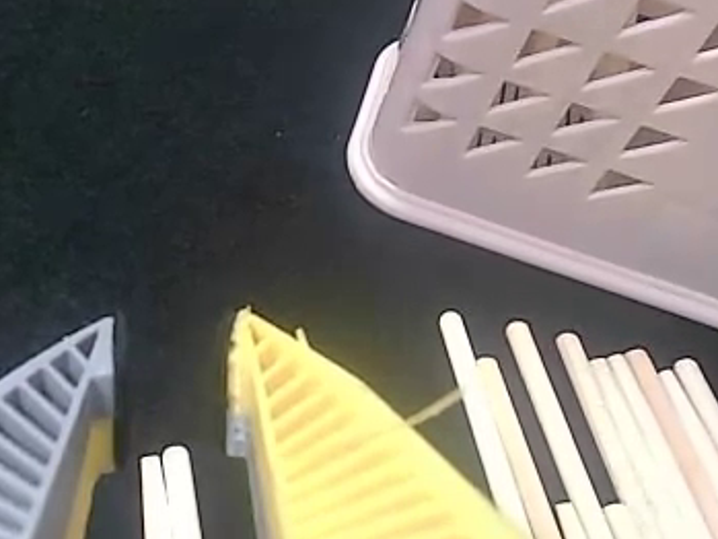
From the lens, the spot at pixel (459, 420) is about 22 centimetres away.
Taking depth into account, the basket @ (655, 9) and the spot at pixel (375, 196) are 9 centimetres apart.
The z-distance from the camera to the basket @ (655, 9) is 19 centimetres.
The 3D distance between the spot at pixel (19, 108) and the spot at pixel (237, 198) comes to 6 centimetres.
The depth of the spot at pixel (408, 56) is 22 centimetres.
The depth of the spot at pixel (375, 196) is 25 centimetres.
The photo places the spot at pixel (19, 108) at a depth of 24 centimetres.
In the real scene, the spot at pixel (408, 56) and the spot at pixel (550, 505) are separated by 11 centimetres, point to point.
